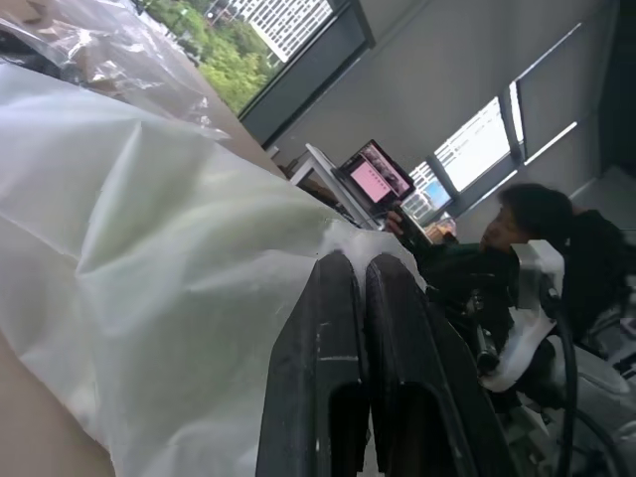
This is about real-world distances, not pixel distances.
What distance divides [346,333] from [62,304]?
0.398 feet

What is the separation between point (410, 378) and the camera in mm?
60

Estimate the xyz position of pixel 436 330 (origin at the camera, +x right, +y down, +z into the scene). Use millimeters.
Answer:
(21, 16, 68)

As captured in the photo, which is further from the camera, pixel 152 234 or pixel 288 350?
pixel 152 234

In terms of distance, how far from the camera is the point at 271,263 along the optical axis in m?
0.11

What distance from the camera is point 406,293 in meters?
0.07

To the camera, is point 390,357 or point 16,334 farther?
point 16,334

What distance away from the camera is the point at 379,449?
0.06 m

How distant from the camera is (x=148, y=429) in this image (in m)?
0.10

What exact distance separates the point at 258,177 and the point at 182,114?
0.992 ft

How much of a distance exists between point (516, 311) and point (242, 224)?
0.667 feet

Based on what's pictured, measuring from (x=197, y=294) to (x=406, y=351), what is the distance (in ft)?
0.21

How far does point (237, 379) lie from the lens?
10.3cm

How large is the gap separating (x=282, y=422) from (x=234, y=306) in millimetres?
55

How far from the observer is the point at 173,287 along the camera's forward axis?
0.11 m

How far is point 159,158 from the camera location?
0.15 metres

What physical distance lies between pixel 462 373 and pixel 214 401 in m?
0.07

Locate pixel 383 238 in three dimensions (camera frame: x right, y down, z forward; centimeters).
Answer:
(1.7, 0.0, 10.1)

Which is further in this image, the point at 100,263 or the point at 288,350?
the point at 100,263

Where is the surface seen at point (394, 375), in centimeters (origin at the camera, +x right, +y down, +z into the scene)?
(1.2, 2.1, 6.1)

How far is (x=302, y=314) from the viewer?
73 millimetres
